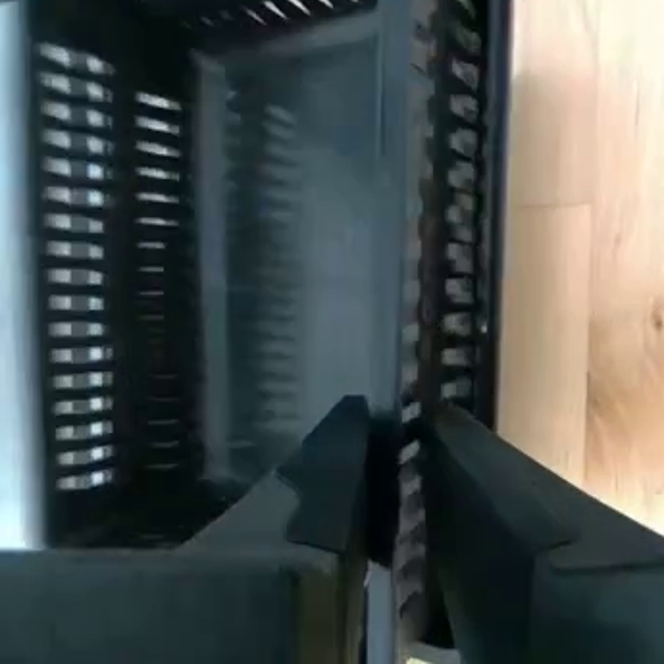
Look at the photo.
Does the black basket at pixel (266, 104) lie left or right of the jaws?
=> left
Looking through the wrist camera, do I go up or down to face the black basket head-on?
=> up
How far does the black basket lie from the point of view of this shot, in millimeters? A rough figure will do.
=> 178
